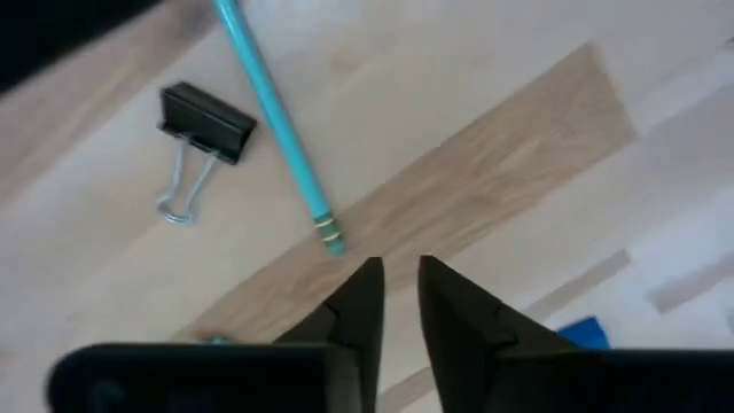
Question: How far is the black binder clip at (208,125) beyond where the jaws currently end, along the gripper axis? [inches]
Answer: 1.9 inches in the pointing direction.

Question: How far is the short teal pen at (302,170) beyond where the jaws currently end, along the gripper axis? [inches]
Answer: 2.1 inches in the pointing direction.

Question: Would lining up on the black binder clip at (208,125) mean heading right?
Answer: nope

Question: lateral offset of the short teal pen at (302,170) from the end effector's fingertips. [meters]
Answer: Roughly 0.038 meters to the left.

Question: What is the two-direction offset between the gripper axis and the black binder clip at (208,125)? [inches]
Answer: It's 2.8 inches to the left and 1.5 inches up.

